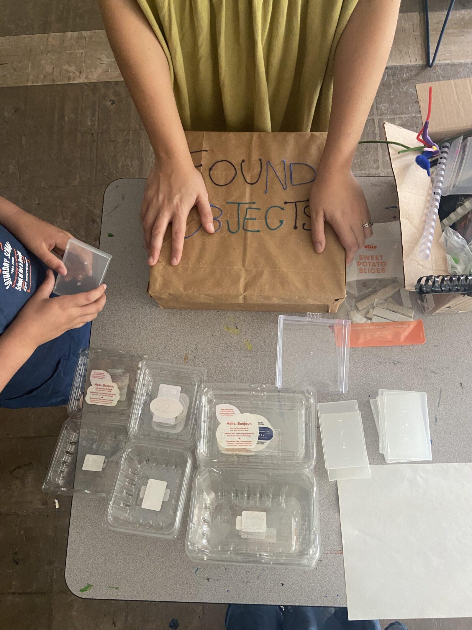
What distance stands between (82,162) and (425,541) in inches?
75.8

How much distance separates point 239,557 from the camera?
829mm

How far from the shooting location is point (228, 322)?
3.16 ft

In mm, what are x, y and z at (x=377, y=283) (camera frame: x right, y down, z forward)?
(326, -71, 968)

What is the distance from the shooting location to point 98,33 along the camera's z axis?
2.06 m

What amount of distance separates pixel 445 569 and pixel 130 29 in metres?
1.18

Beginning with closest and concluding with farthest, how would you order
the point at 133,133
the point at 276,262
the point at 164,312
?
the point at 276,262 → the point at 164,312 → the point at 133,133

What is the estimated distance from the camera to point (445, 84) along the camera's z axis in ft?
2.74

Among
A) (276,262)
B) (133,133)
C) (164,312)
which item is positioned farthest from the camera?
(133,133)

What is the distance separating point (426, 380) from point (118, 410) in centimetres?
68

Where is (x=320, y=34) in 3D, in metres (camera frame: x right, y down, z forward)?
(0.16, -0.54, 0.81)

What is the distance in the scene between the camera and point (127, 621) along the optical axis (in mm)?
1487

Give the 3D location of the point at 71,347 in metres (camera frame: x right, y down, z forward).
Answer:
(-0.43, 0.08, 1.10)

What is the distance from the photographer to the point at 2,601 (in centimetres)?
154

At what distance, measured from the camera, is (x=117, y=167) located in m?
1.91

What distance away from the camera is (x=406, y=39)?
1930 millimetres

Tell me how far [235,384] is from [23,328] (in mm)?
454

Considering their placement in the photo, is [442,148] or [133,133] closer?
[442,148]

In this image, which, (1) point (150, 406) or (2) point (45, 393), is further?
(2) point (45, 393)

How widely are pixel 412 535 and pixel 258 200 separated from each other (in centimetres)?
74

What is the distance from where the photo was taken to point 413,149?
0.84 m

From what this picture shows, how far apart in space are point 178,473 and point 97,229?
127 centimetres

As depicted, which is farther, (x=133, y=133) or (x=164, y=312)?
(x=133, y=133)
